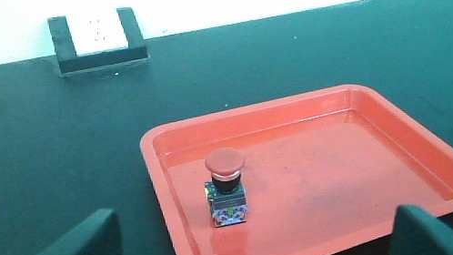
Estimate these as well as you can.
Looking at this frame, how far are the fingertips from the shallow red plastic tray (millimetres)? Answer: 448
